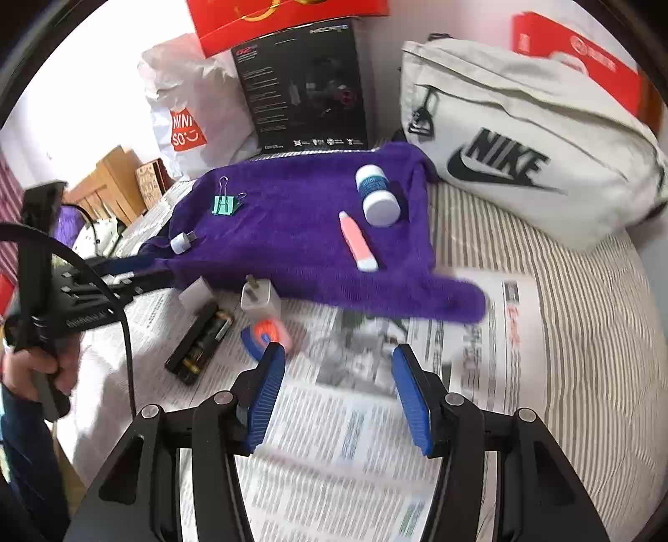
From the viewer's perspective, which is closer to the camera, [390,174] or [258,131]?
[390,174]

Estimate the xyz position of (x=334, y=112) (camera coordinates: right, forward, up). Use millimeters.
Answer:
(-8, 345, 274)

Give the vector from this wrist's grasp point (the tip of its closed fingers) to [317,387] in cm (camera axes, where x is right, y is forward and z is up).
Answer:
(-1.7, 4.7, -3.9)

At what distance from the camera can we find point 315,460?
0.141m

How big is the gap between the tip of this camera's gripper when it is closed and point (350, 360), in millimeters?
61

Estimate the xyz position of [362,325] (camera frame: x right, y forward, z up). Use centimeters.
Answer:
(1.8, 20.2, -3.4)

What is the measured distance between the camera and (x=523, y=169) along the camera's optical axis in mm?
199

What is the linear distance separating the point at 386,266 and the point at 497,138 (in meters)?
0.188

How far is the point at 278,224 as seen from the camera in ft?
0.947

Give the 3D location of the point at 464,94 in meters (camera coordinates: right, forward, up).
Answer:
(0.140, 0.205, 0.212)

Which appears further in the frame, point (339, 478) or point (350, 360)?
point (350, 360)

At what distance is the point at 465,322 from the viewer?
0.182 metres

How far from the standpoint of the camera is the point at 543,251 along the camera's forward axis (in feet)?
0.712

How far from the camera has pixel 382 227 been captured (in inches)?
10.20

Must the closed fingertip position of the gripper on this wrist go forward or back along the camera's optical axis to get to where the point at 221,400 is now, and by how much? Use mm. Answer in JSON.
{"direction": "back", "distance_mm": 56}

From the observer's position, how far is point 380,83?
1.161 ft

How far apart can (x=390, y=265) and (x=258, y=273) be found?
11.6cm

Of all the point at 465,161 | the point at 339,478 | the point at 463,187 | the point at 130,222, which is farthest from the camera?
the point at 130,222

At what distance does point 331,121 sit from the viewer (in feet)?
1.185

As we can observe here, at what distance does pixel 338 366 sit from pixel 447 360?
0.267 ft

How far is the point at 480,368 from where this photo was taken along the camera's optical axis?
0.160 m

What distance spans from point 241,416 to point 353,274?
0.434ft

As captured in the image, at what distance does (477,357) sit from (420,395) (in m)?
0.114

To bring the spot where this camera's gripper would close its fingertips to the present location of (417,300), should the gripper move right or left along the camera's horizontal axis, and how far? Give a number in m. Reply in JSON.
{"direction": "right", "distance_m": 0.056}

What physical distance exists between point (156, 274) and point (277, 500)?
20.2 centimetres

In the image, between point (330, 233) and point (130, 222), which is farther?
point (130, 222)

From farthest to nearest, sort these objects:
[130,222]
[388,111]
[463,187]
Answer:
1. [130,222]
2. [388,111]
3. [463,187]
